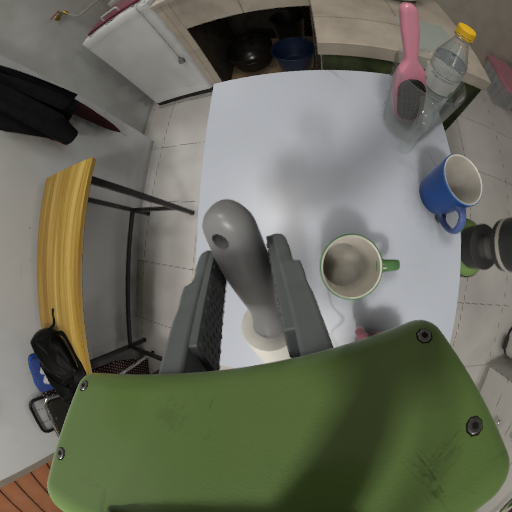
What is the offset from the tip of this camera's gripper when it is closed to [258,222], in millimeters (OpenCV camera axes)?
(11, -52, 230)

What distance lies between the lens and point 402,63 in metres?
0.19

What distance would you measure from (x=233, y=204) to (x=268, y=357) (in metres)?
0.14

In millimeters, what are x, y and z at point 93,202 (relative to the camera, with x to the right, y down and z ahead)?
(-832, -274, 899)

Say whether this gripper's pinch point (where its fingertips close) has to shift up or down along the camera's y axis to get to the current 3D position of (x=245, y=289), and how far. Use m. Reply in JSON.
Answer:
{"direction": "down", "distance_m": 0.025}

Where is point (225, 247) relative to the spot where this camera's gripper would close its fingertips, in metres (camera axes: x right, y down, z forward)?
(-0.007, 0.002, -0.042)

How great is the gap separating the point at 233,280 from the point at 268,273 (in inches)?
0.79

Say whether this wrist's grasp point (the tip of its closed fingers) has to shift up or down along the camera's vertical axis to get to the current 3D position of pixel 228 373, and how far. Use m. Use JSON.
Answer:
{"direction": "down", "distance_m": 0.033}

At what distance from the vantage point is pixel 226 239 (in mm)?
108

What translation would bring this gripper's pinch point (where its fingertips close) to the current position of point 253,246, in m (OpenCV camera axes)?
(0.006, 0.001, -0.042)

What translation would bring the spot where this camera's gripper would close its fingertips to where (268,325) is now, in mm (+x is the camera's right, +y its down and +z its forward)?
(17, 59, 17)

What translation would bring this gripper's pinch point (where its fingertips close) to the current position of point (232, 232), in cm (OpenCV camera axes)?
(-0.3, -0.4, -5.0)

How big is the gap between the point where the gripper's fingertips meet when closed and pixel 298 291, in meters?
0.07

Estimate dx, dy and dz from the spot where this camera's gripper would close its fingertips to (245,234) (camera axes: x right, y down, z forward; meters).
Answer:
(0.002, -0.004, -0.048)

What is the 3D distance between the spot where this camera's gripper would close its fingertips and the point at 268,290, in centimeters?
3.4

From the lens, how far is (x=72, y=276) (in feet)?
1.76

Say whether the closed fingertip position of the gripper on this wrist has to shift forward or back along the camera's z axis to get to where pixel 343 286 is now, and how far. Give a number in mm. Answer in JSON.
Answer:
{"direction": "forward", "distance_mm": 180}

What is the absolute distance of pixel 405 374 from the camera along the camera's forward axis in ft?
0.11

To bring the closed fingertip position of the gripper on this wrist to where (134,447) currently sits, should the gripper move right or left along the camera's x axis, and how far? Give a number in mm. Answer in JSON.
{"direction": "left", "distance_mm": 19}
